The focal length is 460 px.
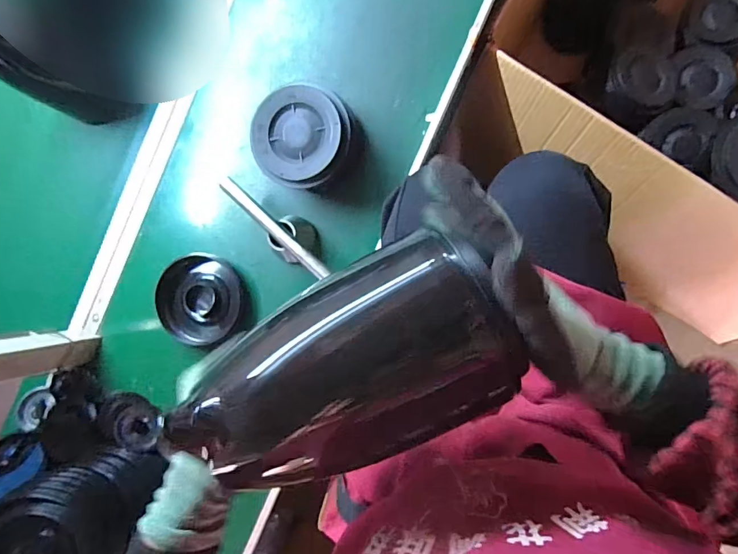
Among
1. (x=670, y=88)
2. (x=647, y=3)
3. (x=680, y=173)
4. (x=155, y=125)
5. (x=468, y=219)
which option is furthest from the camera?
(x=647, y=3)

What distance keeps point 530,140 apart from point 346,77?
0.279m

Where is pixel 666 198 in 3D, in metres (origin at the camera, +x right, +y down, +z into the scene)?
(0.396, -0.104, 0.602)

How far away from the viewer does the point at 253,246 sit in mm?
626

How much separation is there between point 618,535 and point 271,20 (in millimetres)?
669

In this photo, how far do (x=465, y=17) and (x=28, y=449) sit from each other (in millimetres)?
827

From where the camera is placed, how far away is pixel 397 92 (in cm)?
60.2

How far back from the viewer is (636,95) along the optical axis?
0.758 m

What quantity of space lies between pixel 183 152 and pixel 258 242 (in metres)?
0.166

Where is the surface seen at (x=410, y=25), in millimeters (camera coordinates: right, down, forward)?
(55, -333, 603)

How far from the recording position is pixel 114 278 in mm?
656

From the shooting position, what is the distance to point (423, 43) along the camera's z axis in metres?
0.598

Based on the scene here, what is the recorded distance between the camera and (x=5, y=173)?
2.846ft

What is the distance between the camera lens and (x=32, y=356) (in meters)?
0.559

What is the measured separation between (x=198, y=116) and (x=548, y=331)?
1.857ft

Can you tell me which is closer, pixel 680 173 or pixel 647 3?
pixel 680 173

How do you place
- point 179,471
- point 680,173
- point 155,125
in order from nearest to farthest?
point 179,471 < point 680,173 < point 155,125

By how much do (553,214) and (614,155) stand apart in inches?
8.55

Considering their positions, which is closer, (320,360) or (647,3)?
(320,360)

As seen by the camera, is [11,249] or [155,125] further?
[11,249]

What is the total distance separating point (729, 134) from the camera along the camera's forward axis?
0.555 meters

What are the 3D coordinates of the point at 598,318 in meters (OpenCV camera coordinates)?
(0.223, 0.040, 0.440)

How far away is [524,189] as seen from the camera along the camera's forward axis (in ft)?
1.562
